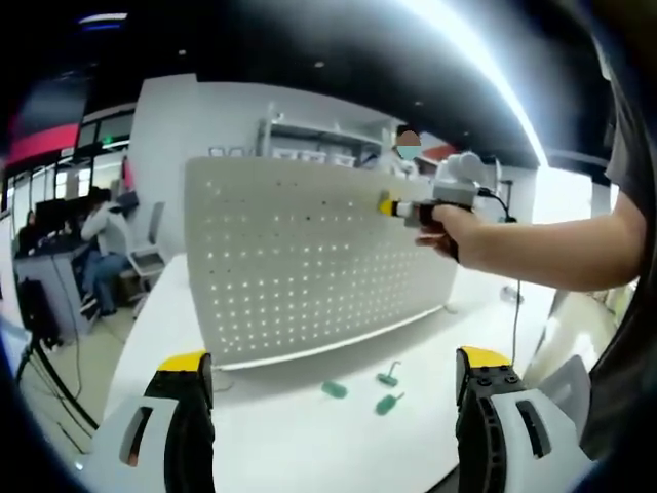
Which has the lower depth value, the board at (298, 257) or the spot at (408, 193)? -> the board at (298, 257)
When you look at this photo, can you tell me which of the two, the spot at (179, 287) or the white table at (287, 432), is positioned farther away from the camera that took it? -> the spot at (179, 287)
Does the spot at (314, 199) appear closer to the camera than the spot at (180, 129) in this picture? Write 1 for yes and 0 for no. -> 1
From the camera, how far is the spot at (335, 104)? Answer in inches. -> 106.0 inches
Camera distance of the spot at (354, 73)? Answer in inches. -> 80.9 inches
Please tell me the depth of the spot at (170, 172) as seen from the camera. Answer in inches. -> 75.3 inches
